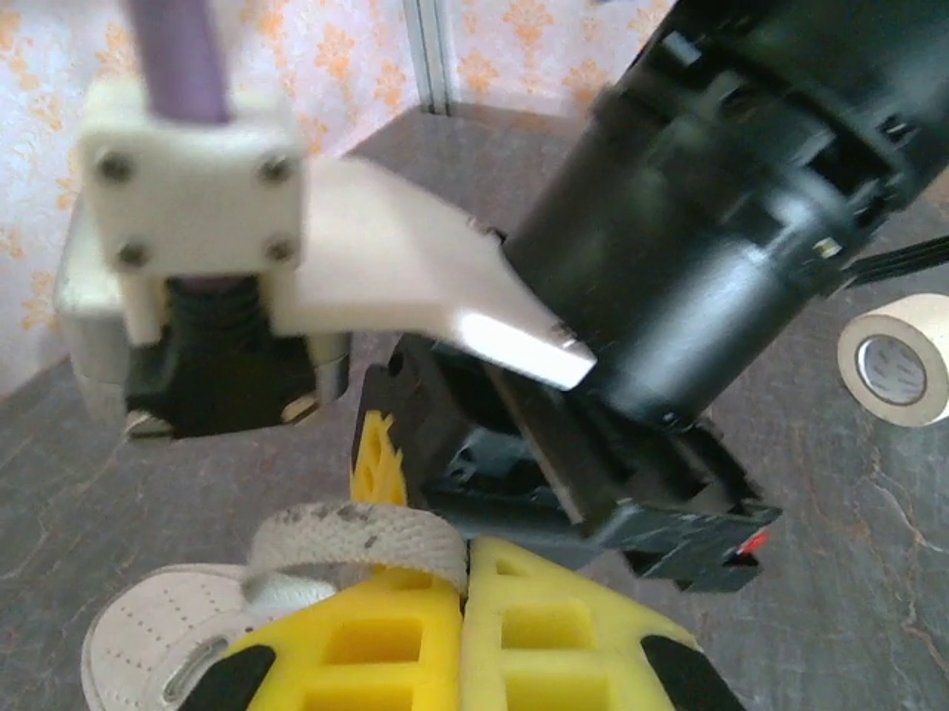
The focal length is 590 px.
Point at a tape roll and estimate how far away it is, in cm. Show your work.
Location: (894, 347)
Endpoints: (893, 302), (893, 422)
Span in the image = 422 - 302 = 120 px
True span ≈ 6.9 cm
Depth = focal length * true span / span in the image = 590 * 6.9 / 120 = 33.9 cm
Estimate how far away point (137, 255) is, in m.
0.061
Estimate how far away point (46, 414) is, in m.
0.413
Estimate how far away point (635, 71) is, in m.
0.105
